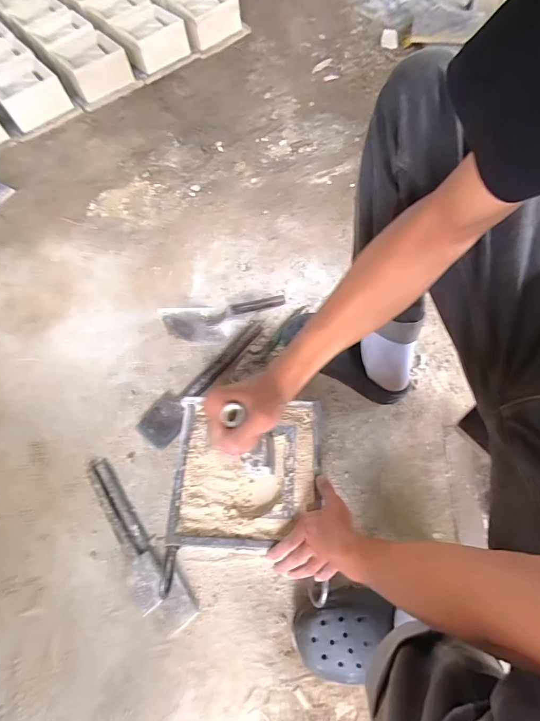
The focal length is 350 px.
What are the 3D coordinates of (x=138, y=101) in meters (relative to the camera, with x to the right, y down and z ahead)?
(-0.474, -0.932, 1.268)

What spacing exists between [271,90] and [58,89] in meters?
0.722

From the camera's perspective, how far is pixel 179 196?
3.421 feet

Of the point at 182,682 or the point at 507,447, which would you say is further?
the point at 182,682

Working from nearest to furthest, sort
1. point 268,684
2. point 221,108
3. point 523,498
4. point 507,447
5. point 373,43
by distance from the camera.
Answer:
point 523,498 < point 507,447 < point 268,684 < point 221,108 < point 373,43

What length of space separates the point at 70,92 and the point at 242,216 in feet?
2.761

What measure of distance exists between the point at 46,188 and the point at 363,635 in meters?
1.361

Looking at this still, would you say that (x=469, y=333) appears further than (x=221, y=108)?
No

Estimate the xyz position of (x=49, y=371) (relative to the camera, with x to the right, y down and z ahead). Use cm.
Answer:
(-49.7, 2.4, 79.7)

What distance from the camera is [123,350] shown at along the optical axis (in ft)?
2.641

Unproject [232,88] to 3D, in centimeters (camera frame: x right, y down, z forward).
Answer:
(-13.2, -96.9, 125.2)

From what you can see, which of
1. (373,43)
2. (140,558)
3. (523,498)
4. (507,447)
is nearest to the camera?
(523,498)

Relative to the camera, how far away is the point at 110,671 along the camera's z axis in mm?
565

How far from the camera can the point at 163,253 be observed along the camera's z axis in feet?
3.050

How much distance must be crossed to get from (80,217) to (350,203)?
76.8cm

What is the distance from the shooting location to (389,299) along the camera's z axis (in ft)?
1.226

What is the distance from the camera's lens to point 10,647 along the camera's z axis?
1.945ft

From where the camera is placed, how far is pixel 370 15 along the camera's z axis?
1.517m

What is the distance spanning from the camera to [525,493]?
339 mm

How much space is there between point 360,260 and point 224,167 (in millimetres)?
893

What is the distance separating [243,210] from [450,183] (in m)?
0.758

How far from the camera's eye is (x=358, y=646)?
1.631 ft

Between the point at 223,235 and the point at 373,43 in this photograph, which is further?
the point at 373,43
